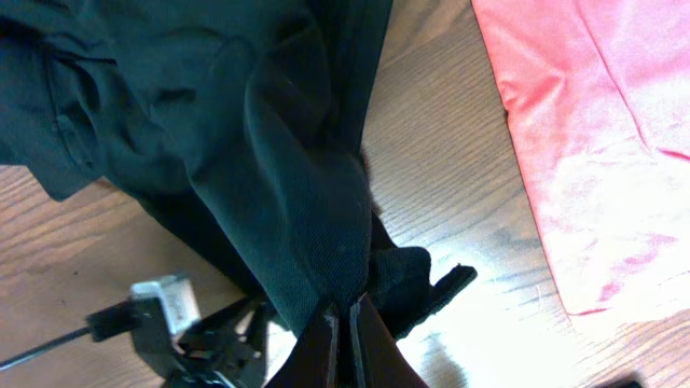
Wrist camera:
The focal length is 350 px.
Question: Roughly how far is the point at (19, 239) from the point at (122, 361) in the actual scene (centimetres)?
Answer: 16.8 centimetres

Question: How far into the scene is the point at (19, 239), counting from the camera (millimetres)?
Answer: Approximately 362 millimetres.

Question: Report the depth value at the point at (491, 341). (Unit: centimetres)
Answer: 35.0 centimetres or so.

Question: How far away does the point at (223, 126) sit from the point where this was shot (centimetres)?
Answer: Roughly 30.5 centimetres from the viewpoint.

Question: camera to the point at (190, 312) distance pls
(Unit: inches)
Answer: Around 10.3 inches.

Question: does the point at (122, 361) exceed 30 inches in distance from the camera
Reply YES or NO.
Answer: NO

